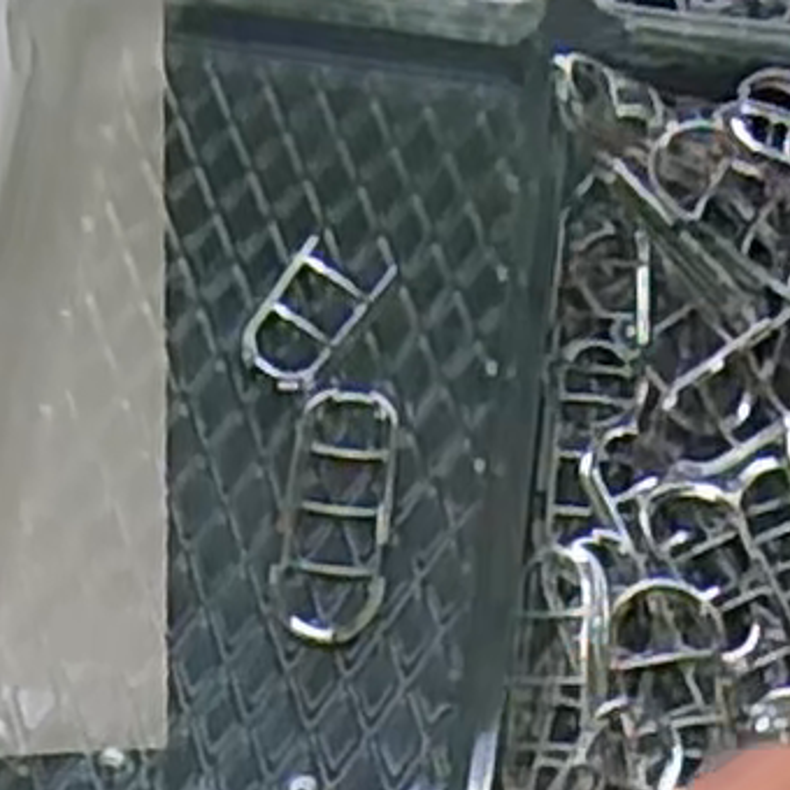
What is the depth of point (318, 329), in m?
0.344
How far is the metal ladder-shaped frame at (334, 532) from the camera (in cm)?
33.2
